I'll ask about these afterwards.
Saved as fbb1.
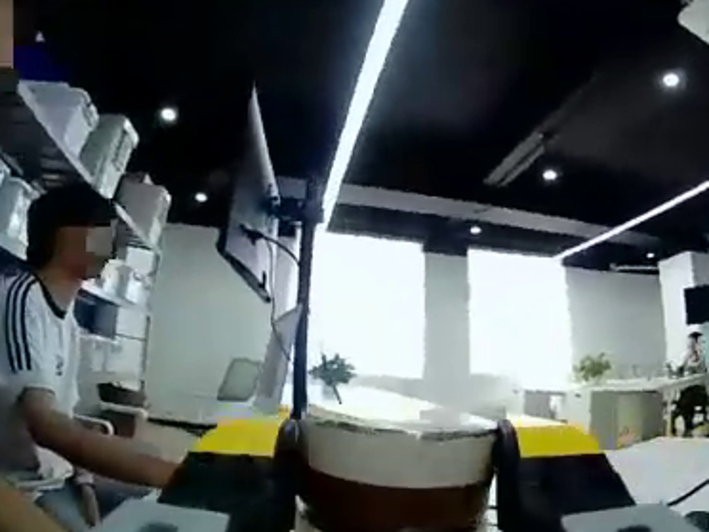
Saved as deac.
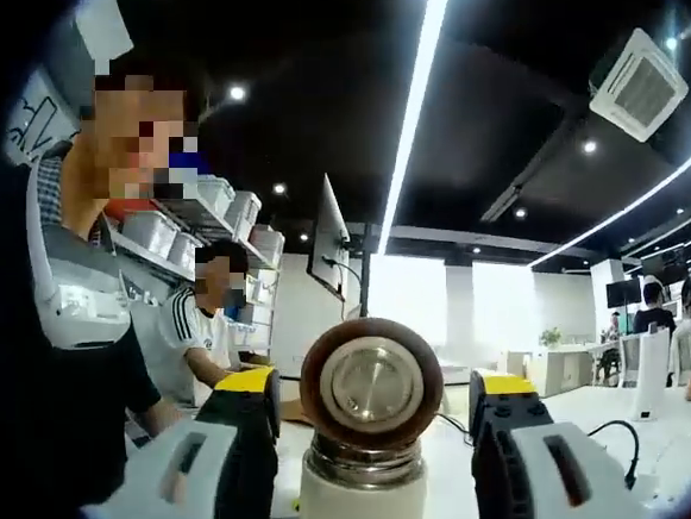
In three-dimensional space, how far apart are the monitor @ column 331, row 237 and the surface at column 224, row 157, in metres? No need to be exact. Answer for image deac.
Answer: 2.9 metres
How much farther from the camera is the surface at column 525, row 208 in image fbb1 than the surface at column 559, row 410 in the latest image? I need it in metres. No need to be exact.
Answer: 3.9 metres
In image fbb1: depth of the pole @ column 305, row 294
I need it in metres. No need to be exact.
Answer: 0.9 metres
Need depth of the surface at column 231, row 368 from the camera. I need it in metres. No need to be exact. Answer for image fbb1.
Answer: 2.9 metres
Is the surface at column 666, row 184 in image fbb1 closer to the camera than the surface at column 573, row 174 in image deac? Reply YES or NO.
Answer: NO
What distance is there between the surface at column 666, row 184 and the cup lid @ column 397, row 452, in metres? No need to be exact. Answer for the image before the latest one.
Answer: 4.8 metres
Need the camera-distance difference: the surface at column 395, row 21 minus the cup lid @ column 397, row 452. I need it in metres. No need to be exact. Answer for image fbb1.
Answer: 1.6 metres
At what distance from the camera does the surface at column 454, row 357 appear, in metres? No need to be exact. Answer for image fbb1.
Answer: 4.7 metres
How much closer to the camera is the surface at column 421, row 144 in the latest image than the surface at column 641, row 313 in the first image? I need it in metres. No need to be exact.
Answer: 2.5 metres
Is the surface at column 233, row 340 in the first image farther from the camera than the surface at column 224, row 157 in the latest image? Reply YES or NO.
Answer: YES
